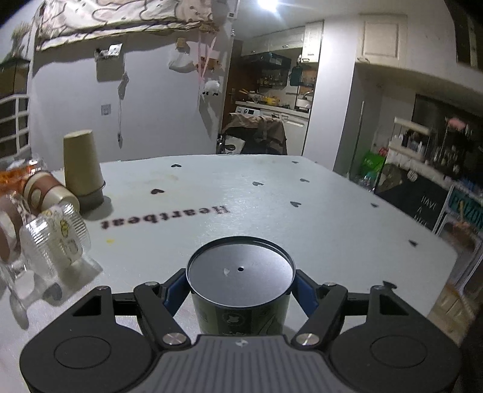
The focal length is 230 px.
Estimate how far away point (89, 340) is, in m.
0.05
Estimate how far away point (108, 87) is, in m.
0.84
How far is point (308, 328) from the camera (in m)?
0.07
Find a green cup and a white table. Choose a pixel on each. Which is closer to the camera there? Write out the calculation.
Green cup: pixel (241, 298), depth ≈ 11.6 cm
White table: pixel (302, 218), depth ≈ 39.8 cm
Comparison: 11.6 < 39.8
Closer to the camera: green cup
